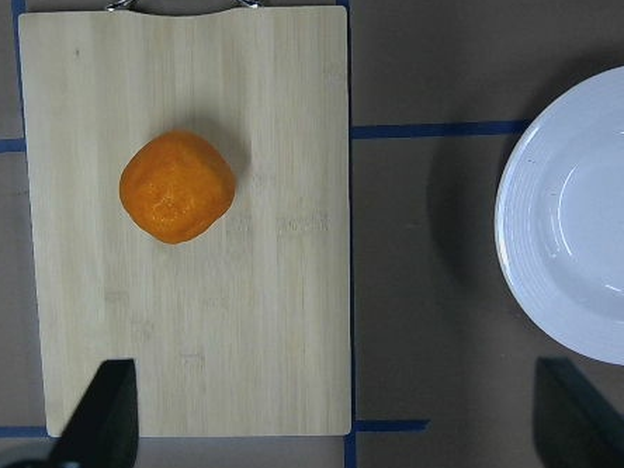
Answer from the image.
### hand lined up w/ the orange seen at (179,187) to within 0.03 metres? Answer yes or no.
no

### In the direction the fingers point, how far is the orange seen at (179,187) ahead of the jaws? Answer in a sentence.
The approach-axis offset between the TCP and the orange seen at (179,187) is 265 millimetres.

